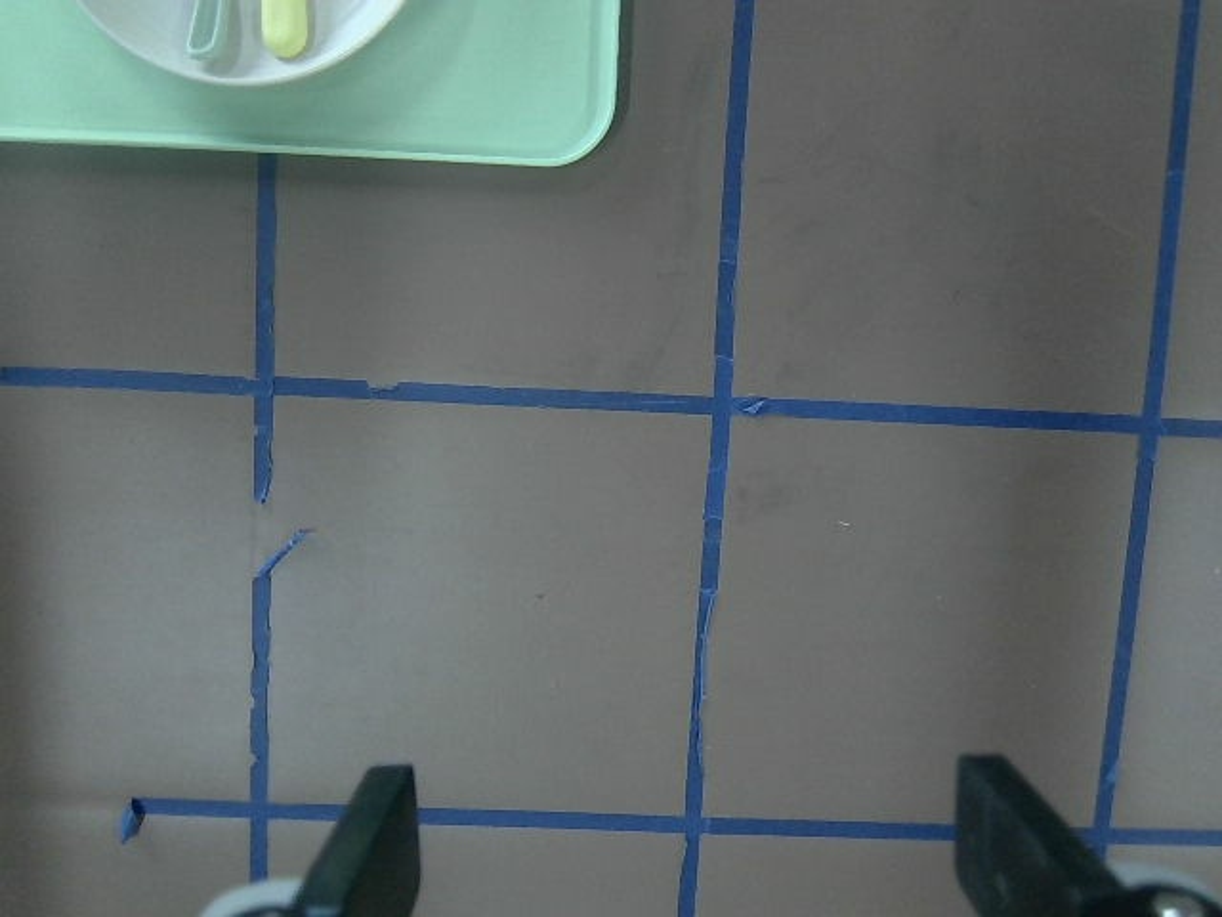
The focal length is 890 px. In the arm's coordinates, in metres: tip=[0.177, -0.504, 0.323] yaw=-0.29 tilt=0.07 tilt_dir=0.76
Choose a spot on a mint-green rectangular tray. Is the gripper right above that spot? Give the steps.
Mint-green rectangular tray: pixel (468, 81)
Going straight down, the gripper lands at: (622, 542)
Offset right in the picture ≈ -0.072 m
Offset up in the picture ≈ 0.241 m
Picture right, in the arm's axes = (cos(yaw), sin(yaw)) = (cos(-0.29), sin(-0.29)) = (0.958, -0.286)
Picture up, in the arm's axes = (-sin(yaw), cos(yaw)) = (0.286, 0.958)
Move = offset right × picture right + offset up × picture up = -0.072 × (0.958, -0.286) + 0.241 × (0.286, 0.958) = (0.000, 0.251) m
New position = tip + move = (0.177, -0.504) + (0.000, 0.251) = (0.177, -0.253) m
Length of the move = √(0.000² + 0.251²) = 0.251 m
Lined up (within 0.02 m)? 0.251 ≥ 0.02, so no
